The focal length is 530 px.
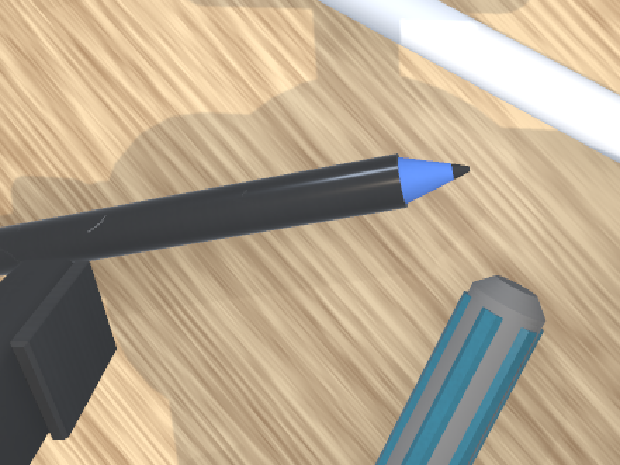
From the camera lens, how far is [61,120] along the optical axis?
0.120 meters

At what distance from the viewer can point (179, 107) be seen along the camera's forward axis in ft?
0.369

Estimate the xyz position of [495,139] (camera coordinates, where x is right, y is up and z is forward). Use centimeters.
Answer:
(3.5, 1.8, 9.6)

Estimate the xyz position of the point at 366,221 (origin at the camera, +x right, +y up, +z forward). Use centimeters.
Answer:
(1.1, 0.2, 10.4)

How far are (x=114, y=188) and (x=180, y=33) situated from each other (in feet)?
0.118

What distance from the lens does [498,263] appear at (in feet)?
0.322

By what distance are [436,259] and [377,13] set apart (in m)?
0.047

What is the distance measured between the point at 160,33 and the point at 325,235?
0.055 meters

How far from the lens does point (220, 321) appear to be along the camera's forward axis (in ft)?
0.376

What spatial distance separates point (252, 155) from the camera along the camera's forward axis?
109 mm

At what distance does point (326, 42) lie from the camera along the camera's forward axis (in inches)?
4.05

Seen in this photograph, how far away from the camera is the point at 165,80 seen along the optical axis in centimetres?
11.3

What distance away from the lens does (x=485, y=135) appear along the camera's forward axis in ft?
0.316
